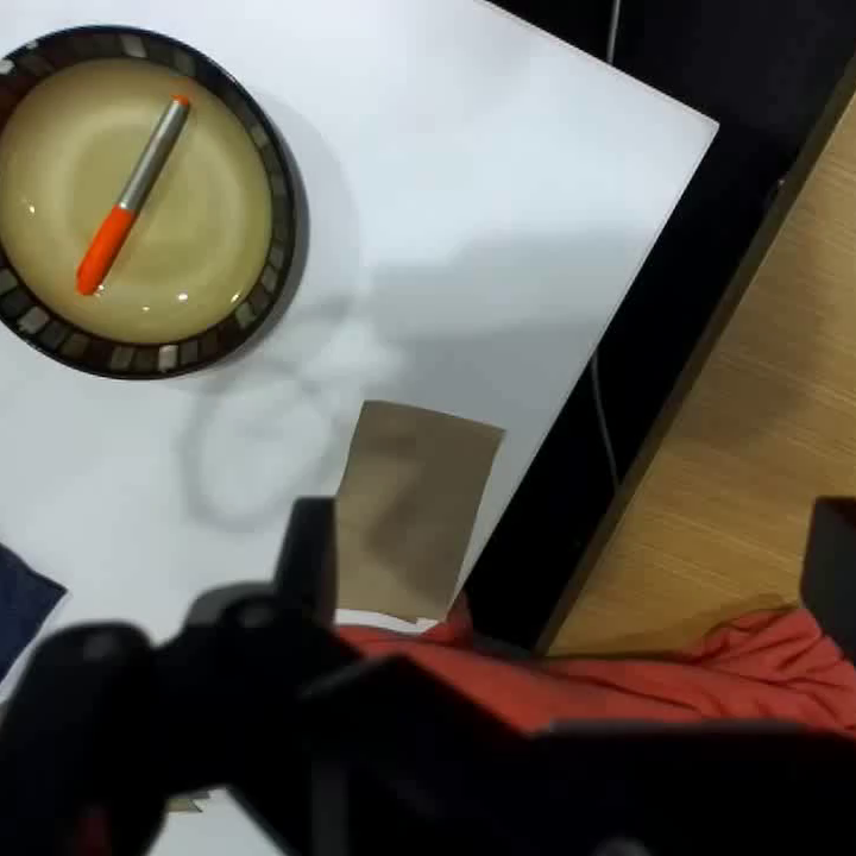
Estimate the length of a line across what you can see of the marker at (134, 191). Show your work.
Physical size ≈ 13.8 cm
Edges: (81, 294), (184, 97)
Size in pixels = sqrt((184 - 81)^2 + (294 - 97)^2) = 222 px
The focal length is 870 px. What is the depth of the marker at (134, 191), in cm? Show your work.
Distance from the camera = focal length * physical size / size in pixels = 870 * 13.8 / 222 = 54.1 cm
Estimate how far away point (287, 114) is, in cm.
53.8
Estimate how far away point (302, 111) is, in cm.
53.8
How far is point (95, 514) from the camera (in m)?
0.637
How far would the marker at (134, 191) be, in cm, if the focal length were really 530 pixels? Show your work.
Distance from the camera = focal length * physical size / size in pixels = 530 * 13.8 / 222 = 32.9 cm
